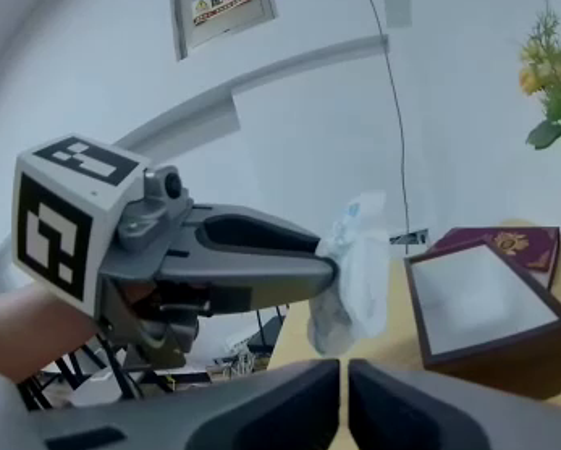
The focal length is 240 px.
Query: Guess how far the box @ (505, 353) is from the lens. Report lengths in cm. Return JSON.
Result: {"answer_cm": 11.3}
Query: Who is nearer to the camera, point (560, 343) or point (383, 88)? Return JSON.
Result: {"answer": "point (560, 343)"}
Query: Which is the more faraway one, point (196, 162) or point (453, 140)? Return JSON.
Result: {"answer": "point (196, 162)"}
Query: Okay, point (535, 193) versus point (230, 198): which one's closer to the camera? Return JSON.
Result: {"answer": "point (535, 193)"}
